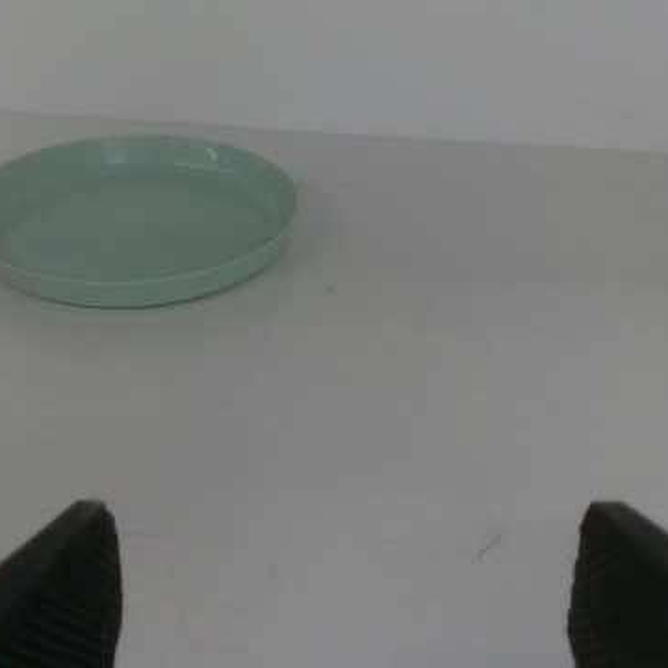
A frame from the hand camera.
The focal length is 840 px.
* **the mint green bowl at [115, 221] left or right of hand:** left
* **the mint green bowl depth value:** 48.5 cm
